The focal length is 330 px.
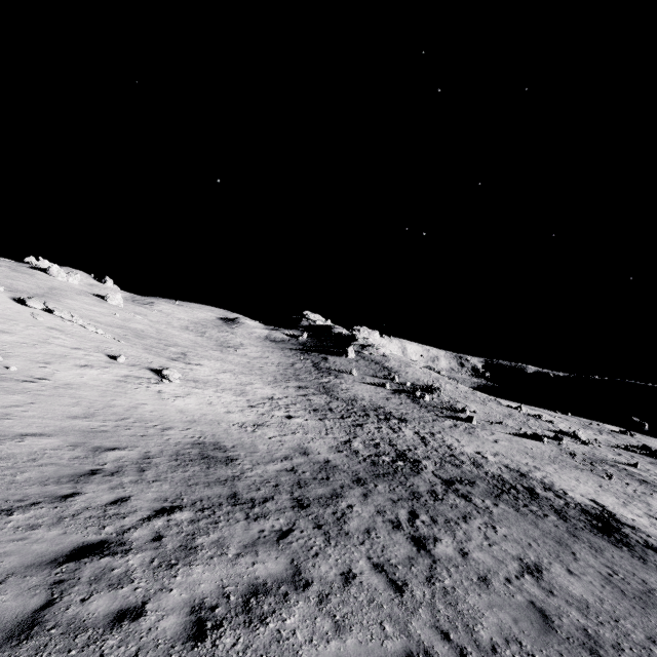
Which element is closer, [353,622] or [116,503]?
[353,622]

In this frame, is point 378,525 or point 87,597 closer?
point 87,597

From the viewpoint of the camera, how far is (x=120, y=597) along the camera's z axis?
16.7 feet

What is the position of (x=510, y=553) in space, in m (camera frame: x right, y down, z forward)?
(5.43, 6.71, 9.78)

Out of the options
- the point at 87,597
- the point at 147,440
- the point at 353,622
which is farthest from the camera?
the point at 147,440

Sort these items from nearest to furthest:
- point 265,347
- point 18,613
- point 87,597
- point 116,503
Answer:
point 18,613
point 87,597
point 116,503
point 265,347

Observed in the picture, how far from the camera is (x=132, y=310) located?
216 feet

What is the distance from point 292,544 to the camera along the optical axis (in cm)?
784

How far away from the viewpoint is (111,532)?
6.76 meters

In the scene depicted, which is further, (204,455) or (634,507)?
(634,507)

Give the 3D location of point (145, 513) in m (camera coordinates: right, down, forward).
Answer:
(-4.36, 4.41, 7.82)

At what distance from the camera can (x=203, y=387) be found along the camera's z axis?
26406 mm

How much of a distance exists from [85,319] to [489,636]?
4306 centimetres

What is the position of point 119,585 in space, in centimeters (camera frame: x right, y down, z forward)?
(-340, 418, 534)

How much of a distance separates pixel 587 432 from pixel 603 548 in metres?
59.9

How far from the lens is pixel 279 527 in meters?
8.63

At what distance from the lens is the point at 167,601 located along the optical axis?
17.1ft

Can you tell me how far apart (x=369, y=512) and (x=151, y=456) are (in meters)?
7.96

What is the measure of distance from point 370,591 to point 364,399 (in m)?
37.0

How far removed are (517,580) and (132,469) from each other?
11.3m

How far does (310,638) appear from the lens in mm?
5031

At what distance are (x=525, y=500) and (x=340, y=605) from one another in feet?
47.5

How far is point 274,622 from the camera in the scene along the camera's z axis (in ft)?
17.1
